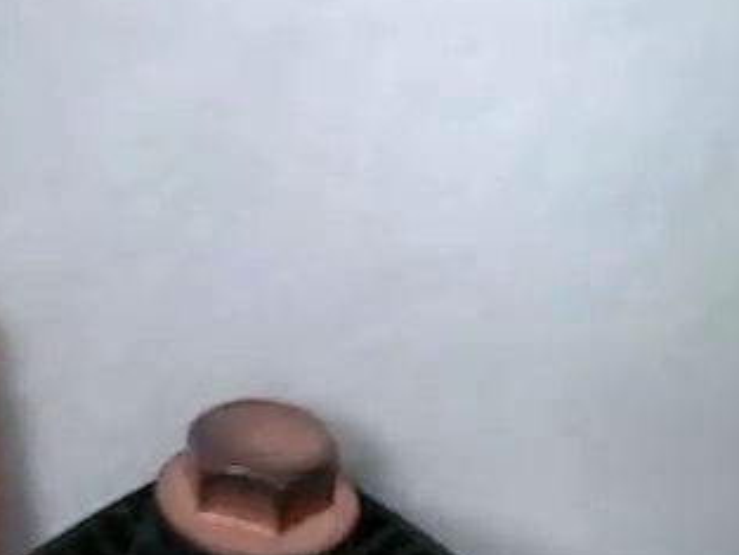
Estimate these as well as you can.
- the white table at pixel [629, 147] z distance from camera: 0.11m
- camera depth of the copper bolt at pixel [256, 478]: 0.11m
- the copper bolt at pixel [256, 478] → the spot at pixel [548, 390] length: 0.04m
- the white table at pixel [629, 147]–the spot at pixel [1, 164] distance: 0.07m
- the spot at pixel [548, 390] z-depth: 0.12m
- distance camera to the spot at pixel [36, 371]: 0.12m
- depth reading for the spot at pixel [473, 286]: 0.12m
